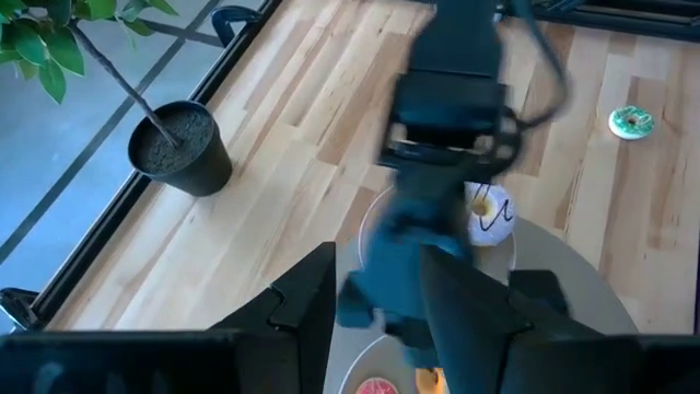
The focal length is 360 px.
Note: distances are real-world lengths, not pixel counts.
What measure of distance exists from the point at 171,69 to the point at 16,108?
35.39 inches

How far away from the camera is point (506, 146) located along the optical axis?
8.79 inches

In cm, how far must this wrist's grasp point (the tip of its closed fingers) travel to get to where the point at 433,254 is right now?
1.8

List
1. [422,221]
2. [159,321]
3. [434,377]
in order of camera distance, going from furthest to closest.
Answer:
[159,321] → [434,377] → [422,221]

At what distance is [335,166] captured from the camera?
0.528 meters

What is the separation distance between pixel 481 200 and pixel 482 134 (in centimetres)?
20.9

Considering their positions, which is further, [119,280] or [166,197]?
[166,197]

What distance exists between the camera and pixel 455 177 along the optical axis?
0.203 metres

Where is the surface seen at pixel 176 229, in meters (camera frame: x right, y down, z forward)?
(-0.258, 0.042, 0.517)

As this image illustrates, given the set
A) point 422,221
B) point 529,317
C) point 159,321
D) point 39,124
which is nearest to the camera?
point 529,317

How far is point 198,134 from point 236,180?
0.300 ft

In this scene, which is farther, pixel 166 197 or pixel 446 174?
pixel 166 197

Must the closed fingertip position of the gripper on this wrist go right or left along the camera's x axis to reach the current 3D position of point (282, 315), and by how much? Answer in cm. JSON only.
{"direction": "left", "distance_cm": 2.2}

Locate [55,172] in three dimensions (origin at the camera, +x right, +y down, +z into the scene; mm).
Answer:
(-1471, -139, 1731)

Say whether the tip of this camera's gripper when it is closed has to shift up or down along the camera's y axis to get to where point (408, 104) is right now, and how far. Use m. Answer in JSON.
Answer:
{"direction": "up", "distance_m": 0.081}

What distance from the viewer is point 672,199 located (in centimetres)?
44.0

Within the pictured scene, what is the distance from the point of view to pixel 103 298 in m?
0.485

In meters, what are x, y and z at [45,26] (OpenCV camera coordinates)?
(-0.218, -0.123, 0.249)

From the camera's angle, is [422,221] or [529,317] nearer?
[529,317]

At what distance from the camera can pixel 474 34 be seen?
0.741 ft

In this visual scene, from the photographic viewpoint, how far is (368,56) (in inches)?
24.35

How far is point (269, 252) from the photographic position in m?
0.483

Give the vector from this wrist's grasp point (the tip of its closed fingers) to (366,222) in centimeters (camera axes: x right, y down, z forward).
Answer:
(0.9, 1.1, 37.0)

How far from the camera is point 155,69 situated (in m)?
1.982

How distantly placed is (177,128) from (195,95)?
14.9cm

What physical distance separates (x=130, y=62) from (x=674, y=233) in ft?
8.111

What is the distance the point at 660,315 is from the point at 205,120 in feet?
1.964
